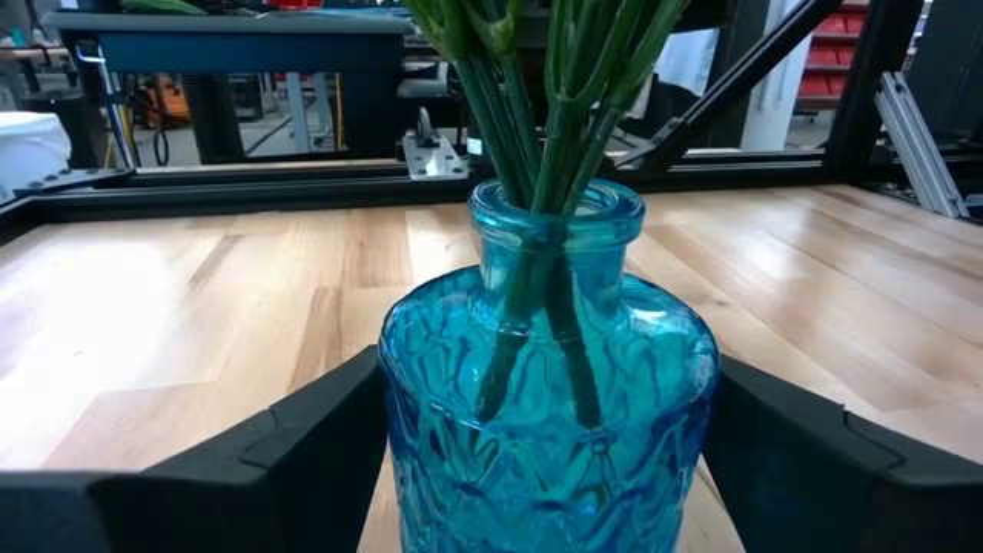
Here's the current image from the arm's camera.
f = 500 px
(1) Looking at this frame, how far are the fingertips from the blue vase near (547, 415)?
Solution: 3.5 cm.
